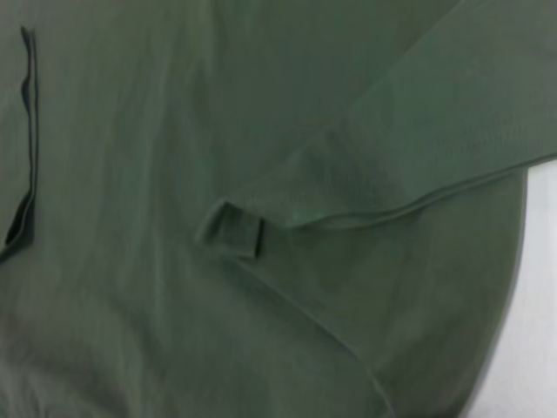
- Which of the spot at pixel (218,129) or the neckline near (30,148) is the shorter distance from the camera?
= spot at pixel (218,129)
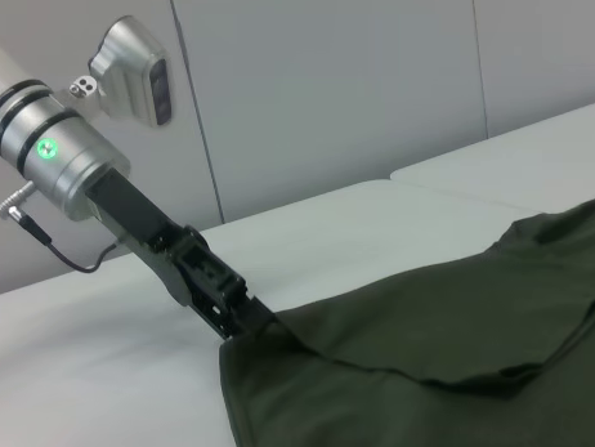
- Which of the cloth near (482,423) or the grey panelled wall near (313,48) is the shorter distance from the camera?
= cloth
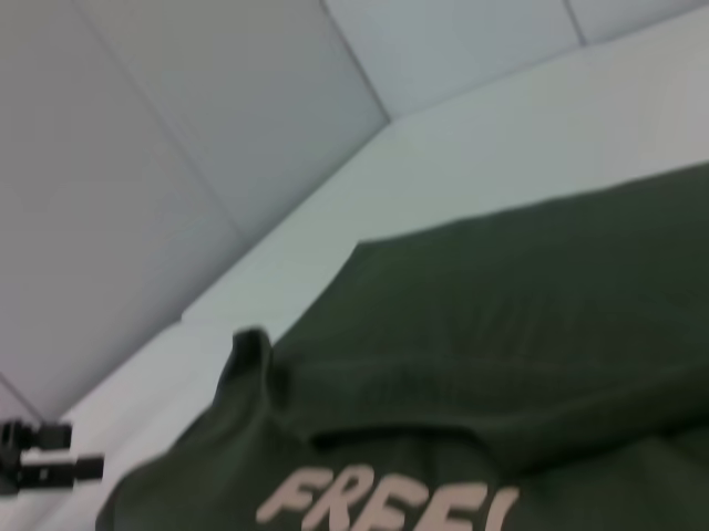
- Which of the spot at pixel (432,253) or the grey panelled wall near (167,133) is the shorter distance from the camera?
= spot at pixel (432,253)
